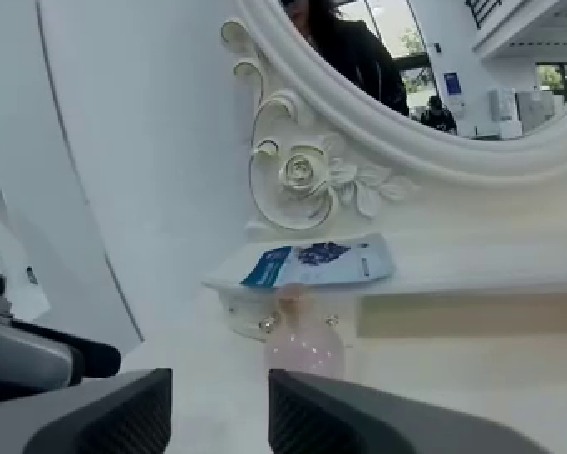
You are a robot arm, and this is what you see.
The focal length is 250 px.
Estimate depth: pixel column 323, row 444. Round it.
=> Looks like 7 cm.
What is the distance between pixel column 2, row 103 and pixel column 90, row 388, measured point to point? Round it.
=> Roughly 92 cm.
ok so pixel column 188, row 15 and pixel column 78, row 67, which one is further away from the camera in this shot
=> Pixel column 78, row 67 sits farther back.
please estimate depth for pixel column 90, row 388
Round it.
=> Depth: 6 cm.
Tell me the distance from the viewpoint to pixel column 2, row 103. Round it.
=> It's roughly 41 cm from the lens.
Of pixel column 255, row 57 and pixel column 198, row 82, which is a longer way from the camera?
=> Probably pixel column 198, row 82.
